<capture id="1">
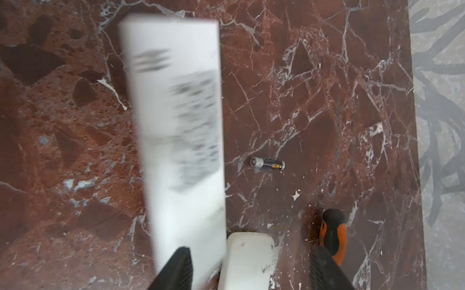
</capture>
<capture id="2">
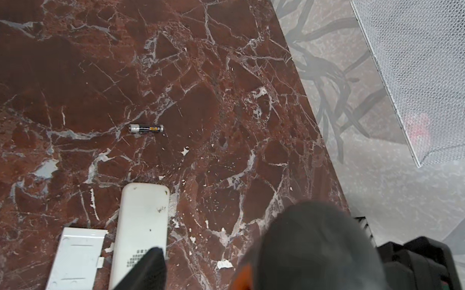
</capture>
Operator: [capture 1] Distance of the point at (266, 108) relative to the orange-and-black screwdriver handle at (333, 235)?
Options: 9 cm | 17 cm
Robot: 17 cm
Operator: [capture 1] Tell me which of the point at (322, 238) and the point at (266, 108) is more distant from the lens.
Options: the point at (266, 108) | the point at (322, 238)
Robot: the point at (322, 238)
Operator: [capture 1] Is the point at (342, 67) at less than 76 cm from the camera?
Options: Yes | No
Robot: Yes
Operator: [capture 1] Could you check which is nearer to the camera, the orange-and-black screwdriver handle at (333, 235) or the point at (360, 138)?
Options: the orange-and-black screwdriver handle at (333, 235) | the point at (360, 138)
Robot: the orange-and-black screwdriver handle at (333, 235)
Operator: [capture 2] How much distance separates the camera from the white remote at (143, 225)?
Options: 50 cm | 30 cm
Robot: 30 cm
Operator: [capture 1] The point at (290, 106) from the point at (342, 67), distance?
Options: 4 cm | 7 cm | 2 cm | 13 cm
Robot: 13 cm
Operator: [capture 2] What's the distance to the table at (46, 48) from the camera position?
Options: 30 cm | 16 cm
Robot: 30 cm
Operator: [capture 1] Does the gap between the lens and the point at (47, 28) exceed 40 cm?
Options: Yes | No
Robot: No
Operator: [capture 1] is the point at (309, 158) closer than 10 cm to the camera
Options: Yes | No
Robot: No
